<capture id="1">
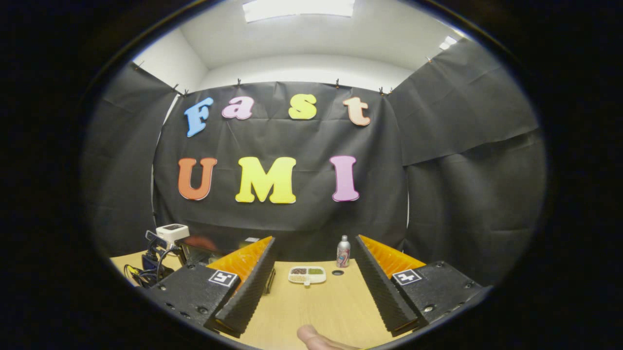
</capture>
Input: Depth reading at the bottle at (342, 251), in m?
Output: 0.681
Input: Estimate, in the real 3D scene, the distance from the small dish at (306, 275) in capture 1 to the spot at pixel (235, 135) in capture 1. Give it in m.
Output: 0.988
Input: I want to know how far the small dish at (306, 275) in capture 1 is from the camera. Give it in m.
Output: 0.563
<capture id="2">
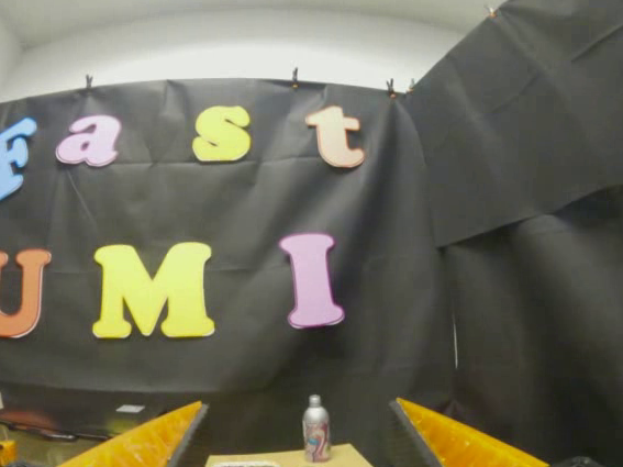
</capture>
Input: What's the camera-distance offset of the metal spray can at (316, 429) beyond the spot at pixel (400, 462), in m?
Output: 0.602
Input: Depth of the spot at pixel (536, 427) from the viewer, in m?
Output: 0.628
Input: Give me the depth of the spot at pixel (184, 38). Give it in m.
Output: 1.636
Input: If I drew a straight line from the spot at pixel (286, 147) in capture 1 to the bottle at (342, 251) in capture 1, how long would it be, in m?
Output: 0.748
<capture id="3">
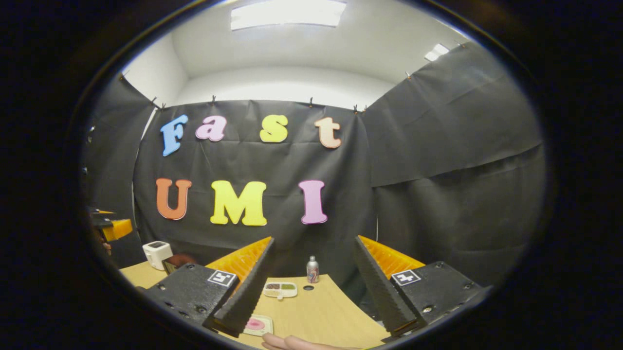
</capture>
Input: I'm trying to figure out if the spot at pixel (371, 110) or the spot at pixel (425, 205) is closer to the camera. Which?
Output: spot at pixel (425, 205)
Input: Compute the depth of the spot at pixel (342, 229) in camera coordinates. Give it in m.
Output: 1.021
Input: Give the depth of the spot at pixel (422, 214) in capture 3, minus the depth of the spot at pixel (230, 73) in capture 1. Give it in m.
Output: -0.662
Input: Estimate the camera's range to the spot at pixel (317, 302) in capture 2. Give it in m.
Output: 1.036
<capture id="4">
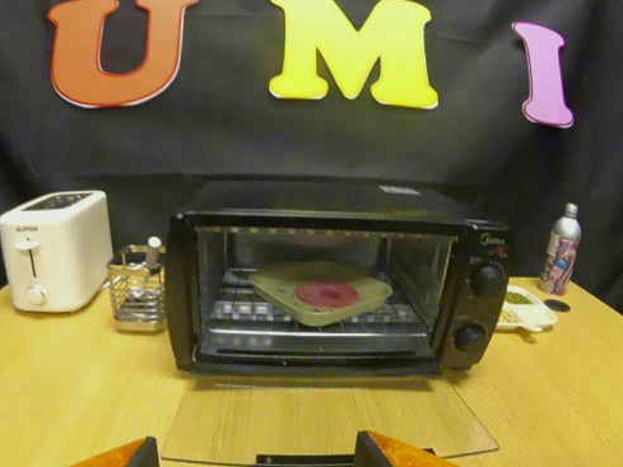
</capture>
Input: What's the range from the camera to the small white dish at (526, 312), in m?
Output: 0.556
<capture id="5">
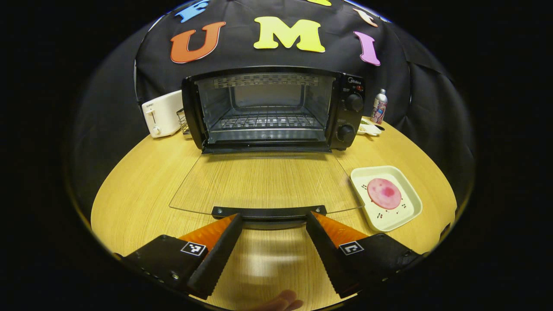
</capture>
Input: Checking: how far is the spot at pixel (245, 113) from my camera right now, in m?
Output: 0.385
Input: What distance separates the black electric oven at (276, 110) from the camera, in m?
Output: 0.407
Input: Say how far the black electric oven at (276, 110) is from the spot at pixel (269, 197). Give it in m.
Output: 0.316
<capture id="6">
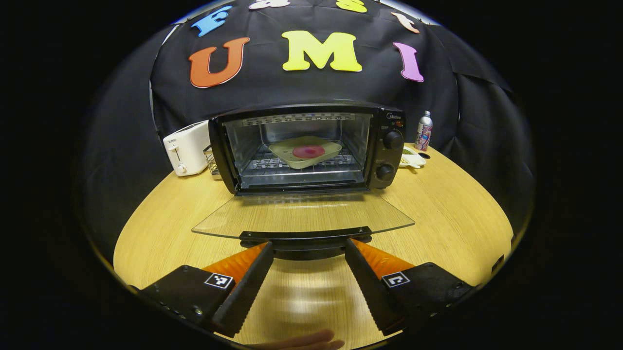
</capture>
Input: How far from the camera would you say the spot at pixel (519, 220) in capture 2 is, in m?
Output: 0.808
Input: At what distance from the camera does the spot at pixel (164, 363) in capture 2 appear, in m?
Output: 0.859
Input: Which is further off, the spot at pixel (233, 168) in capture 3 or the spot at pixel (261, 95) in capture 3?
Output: spot at pixel (261, 95) in capture 3
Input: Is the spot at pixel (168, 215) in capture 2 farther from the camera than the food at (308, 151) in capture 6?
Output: Yep
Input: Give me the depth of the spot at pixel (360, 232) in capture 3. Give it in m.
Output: 1.013
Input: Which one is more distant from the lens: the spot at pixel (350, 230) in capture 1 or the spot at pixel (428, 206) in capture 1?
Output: spot at pixel (350, 230) in capture 1
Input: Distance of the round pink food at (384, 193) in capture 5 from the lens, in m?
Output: 0.185
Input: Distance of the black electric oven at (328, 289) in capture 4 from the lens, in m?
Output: 0.483
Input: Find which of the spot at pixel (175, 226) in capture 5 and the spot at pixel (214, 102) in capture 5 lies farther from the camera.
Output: spot at pixel (214, 102) in capture 5
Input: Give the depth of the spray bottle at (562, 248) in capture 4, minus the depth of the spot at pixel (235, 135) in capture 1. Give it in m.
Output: -0.271
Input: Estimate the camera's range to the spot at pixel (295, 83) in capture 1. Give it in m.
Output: 1.026
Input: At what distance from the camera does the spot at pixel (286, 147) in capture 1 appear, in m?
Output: 0.960
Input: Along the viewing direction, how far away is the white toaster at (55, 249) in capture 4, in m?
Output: 0.444
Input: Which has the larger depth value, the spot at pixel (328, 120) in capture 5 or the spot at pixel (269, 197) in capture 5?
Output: spot at pixel (328, 120) in capture 5
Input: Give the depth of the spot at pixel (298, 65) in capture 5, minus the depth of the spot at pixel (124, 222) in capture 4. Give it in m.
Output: -0.237
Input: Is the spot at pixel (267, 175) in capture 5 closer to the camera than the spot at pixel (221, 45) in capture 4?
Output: Yep
